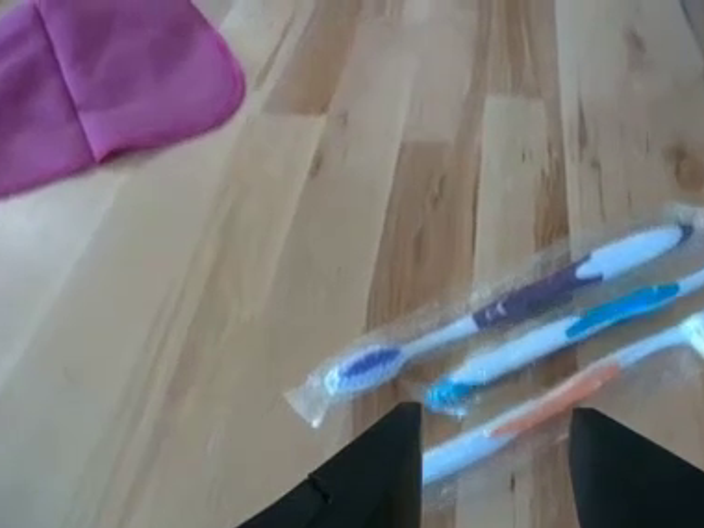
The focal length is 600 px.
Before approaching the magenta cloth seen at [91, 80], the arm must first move 21.2 centimetres to the left and 7.8 centimetres up.
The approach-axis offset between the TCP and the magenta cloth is 27.3 centimetres.
